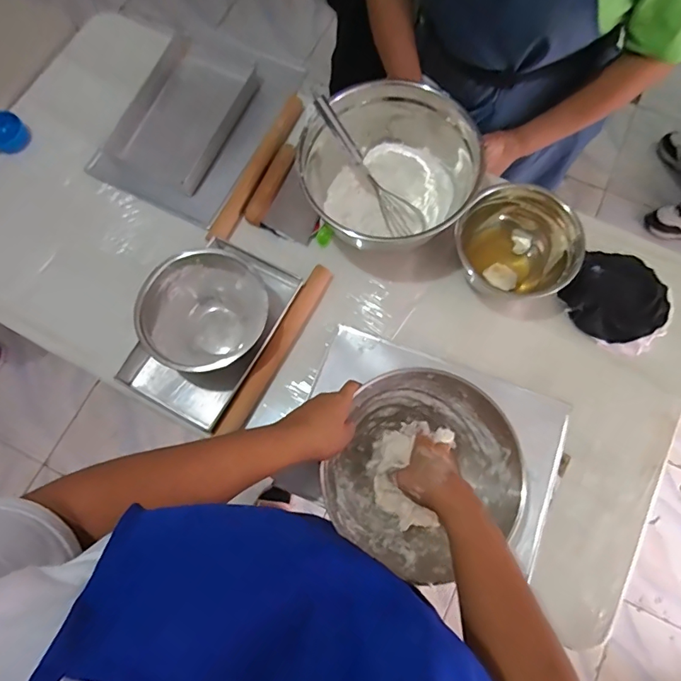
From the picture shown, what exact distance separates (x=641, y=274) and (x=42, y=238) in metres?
0.964

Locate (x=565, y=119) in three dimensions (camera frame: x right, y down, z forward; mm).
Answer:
(357, -351, 740)

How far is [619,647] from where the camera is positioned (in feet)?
4.038

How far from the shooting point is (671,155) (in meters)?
1.590

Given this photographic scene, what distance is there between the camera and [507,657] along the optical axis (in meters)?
0.346

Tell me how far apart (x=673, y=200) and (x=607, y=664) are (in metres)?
1.416

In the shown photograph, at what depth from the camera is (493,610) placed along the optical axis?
369mm

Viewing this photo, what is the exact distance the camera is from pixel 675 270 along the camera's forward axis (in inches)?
28.54

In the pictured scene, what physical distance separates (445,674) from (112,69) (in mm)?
947

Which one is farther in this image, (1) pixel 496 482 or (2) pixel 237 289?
(2) pixel 237 289

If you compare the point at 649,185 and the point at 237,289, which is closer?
the point at 237,289

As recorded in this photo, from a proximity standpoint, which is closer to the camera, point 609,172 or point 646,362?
point 646,362

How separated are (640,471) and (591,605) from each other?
18.7cm

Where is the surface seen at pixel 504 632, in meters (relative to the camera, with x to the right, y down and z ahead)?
(0.125, 0.222, 0.355)

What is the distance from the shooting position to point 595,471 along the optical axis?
0.639 m

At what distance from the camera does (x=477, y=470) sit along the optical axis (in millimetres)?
622

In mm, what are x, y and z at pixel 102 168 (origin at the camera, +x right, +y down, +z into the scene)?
(-409, -297, 801)

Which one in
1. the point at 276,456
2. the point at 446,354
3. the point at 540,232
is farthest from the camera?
the point at 446,354

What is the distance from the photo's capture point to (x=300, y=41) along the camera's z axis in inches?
71.39

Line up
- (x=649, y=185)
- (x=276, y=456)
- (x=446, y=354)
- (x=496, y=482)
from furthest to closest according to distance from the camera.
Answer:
(x=649, y=185) > (x=446, y=354) > (x=496, y=482) > (x=276, y=456)

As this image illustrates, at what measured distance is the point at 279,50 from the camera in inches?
71.33

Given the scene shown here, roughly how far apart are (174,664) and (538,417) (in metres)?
0.564

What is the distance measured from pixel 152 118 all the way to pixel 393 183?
0.446m
